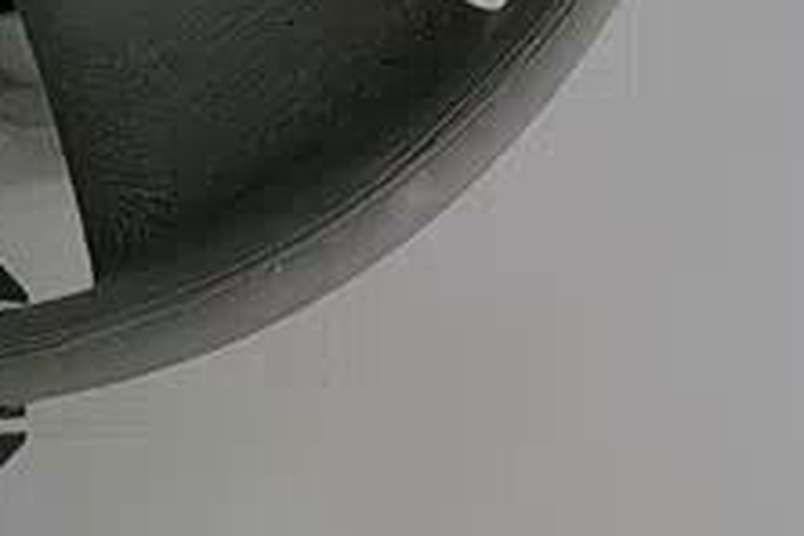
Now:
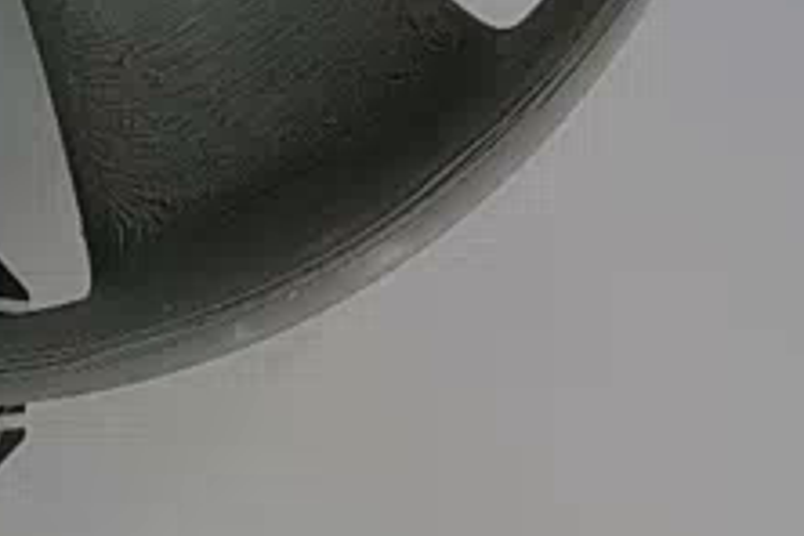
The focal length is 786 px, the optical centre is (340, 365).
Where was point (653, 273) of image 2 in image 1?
[504, 399]
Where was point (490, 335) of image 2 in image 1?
[398, 457]
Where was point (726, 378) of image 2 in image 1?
[570, 465]
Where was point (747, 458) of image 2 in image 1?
[597, 520]
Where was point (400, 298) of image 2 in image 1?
[331, 440]
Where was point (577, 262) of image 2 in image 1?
[450, 398]
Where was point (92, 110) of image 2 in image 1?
moved
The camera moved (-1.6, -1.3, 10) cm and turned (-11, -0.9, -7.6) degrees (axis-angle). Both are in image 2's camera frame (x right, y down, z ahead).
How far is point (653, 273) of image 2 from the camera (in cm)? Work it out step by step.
In image 1: (504, 399)
Lens distortion: small
Corrected for the turn = (504, 399) rotated by (11, 0.9, 7.6) degrees = (522, 270)
Parallax in x = 522 - 653 = -131 px
Pixels from centre = 522 - 340 = 182 px
Depth = (focal length * move right - pixels from centre * move ahead) / parallax = (786 * (-1.6) - 182 * 10) / (-131) = (-1257.6 - 1820) / (-131) = -3077.6 / (-131) = 23.5 cm
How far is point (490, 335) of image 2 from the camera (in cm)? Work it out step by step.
In image 1: (398, 457)
Lens distortion: small
Corrected for the turn = (398, 457) rotated by (11, 0.9, 7.6) degrees = (407, 314)
Parallax in x = 407 - 490 = -83 px
Pixels from centre = 407 - 340 = 67 px
Depth = (focal length * move right - pixels from centre * move ahead) / parallax = (786 * (-1.6) - 67 * 10) / (-83) = (-1257.6 - 670) / (-83) = -1927.6 / (-83) = 23.2 cm
